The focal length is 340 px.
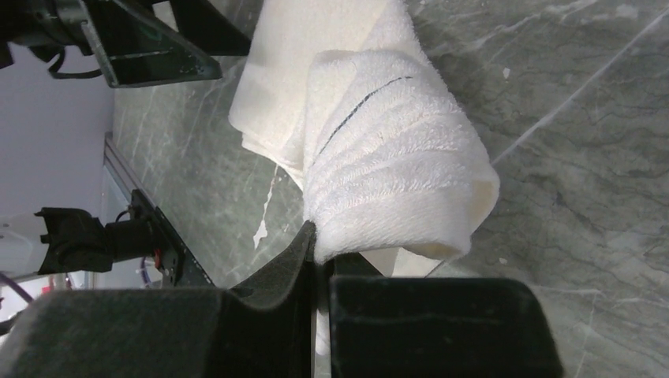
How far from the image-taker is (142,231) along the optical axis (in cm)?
52.3

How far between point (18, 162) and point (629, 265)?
87.6 centimetres

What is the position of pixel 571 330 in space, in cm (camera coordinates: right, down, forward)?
(12.3, 7.6, 18.0)

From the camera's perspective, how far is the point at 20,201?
66.2cm

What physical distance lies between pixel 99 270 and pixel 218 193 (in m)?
0.23

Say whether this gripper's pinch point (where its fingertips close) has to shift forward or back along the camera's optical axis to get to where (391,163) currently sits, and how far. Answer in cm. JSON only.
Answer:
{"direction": "back", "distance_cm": 2.3}

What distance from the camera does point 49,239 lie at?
0.42 m

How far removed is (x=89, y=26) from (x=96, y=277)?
64.6cm

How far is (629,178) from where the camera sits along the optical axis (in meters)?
0.16

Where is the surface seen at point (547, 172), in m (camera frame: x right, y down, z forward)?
(0.110, -0.008, 0.181)

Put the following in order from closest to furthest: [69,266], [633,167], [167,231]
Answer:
[633,167]
[69,266]
[167,231]

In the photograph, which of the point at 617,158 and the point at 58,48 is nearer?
the point at 617,158

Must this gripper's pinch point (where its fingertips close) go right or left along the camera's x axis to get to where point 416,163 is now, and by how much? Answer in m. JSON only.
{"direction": "right", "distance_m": 0.033}

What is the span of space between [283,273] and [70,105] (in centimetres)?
75.7

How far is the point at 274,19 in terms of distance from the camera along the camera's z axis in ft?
0.95

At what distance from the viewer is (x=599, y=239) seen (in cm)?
16.9

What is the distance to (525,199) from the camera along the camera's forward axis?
189mm

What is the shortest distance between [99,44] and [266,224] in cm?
20.5

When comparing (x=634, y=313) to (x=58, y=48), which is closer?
(x=634, y=313)

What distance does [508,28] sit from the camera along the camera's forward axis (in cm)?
18.8

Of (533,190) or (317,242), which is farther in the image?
(533,190)

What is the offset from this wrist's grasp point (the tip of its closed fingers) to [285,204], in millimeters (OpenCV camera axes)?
(-47, -2, 181)

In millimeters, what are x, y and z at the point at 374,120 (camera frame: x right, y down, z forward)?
(14, -28, 143)

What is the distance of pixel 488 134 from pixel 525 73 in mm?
37

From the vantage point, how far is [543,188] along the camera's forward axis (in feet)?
0.60

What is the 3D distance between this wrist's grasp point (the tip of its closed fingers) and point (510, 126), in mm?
122

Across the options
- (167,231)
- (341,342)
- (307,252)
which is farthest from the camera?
(167,231)
